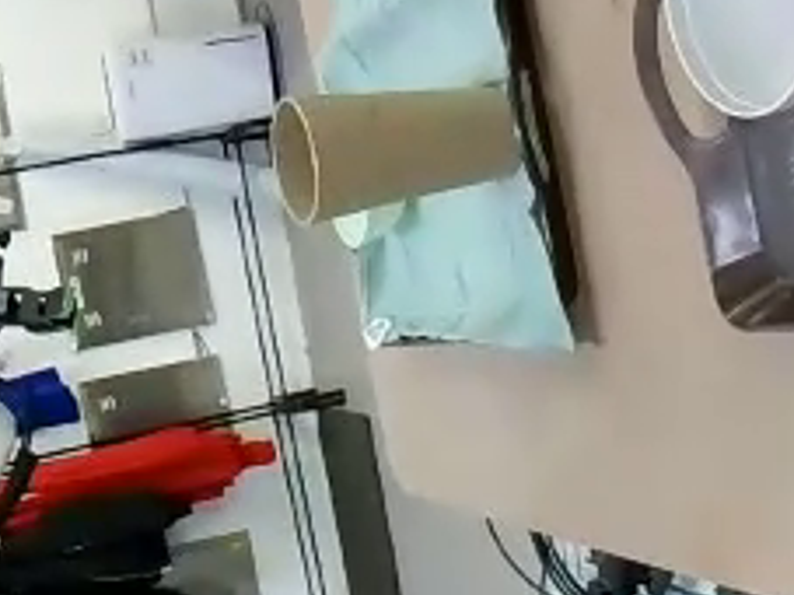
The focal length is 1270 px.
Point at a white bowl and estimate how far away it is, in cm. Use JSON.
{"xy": [760, 50], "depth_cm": 54.5}
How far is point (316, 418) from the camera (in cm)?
477.6
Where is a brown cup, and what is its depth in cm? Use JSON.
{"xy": [348, 148], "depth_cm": 79.3}
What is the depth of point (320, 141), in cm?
78.5
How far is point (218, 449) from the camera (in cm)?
462.3
